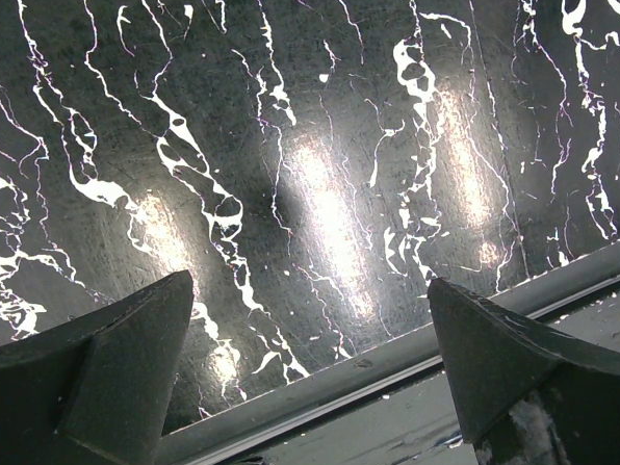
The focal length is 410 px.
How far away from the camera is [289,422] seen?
31.1 cm

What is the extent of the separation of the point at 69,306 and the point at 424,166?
0.844 ft

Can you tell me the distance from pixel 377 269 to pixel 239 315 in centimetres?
10.3

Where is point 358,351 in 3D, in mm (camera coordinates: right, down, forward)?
(37, 90, 306)

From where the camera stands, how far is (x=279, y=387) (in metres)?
0.300

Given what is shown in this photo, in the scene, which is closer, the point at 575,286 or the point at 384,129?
the point at 384,129

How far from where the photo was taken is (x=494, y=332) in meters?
0.098

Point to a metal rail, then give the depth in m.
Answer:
(399, 366), 0.318 m

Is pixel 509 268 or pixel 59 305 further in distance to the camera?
pixel 509 268

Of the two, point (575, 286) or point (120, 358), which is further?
point (575, 286)

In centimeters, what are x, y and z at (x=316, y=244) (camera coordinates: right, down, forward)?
(0.5, 0.9, 28.5)

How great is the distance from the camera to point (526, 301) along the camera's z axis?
326 mm

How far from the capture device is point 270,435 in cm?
31.0

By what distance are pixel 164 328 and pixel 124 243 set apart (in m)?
0.164

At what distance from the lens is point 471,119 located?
287 millimetres

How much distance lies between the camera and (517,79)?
0.288m

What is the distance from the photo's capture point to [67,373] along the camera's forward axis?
0.073 meters

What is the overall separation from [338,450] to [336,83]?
0.275 m
